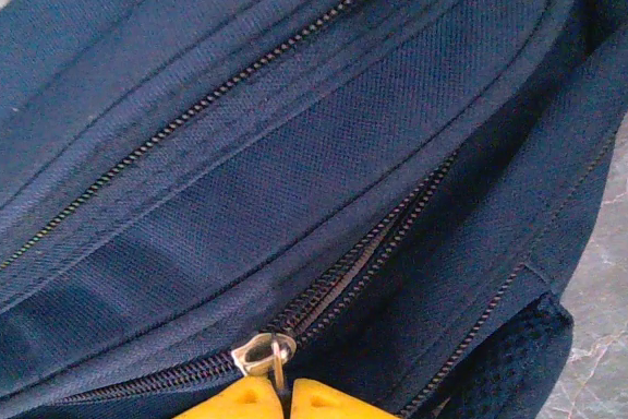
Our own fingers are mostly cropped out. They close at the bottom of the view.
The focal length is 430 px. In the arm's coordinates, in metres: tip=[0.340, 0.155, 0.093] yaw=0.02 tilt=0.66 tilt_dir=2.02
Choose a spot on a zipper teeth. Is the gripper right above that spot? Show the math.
Zipper teeth: pixel (11, 260)
Where the gripper would land: (325, 378)
Gap right in the picture ≈ -0.067 m
Gap up in the picture ≈ 0.031 m
Picture right, in the arm's axes = (cos(yaw), sin(yaw)) = (cos(0.02), sin(0.02)) = (1.000, 0.020)
Picture up, in the arm's axes = (-sin(yaw), cos(yaw)) = (-0.020, 1.000)
Move = gap right × picture right + gap up × picture up = -0.067 × (1.000, 0.020) + 0.031 × (-0.020, 1.000) = (-0.068, 0.030) m
Target = tip + move = (0.340, 0.155) + (-0.068, 0.030) = (0.272, 0.185) m
Length of the move = √((-0.068)² + 0.030²) = 0.074 m
Lined up (within 0.02 m)? 0.074 ≥ 0.02, so no
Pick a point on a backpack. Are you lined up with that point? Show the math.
Backpack: pixel (350, 170)
Where the gripper would land: (325, 378)
Gap right in the picture ≈ 0.013 m
Gap up in the picture ≈ 0.051 m
Picture right, in the arm's axes = (cos(yaw), sin(yaw)) = (cos(0.02), sin(0.02)) = (1.000, 0.020)
Picture up, in the arm's axes = (-sin(yaw), cos(yaw)) = (-0.020, 1.000)
Move = gap right × picture right + gap up × picture up = 0.013 × (1.000, 0.020) + 0.051 × (-0.020, 1.000) = (0.012, 0.051) m
Target = tip + move = (0.340, 0.155) + (0.012, 0.051) = (0.352, 0.206) m
Length of the move = √(0.012² + 0.051²) = 0.052 m
Lined up (within 0.02 m)? 0.052 ≥ 0.02, so no
